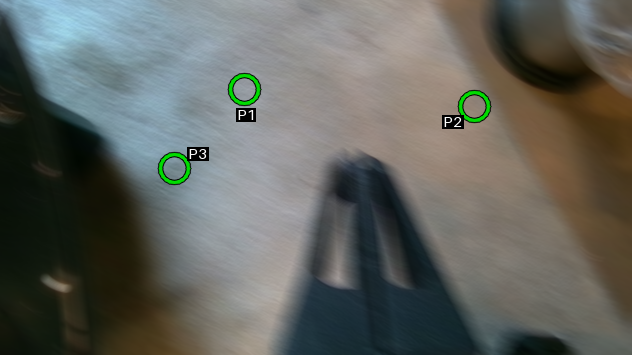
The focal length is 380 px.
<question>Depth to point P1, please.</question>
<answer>64.1 centimetres</answer>
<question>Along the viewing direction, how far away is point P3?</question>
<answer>63.9 centimetres</answer>
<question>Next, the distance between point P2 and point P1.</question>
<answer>38.2 centimetres</answer>
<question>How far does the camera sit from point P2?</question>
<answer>64.0 centimetres</answer>
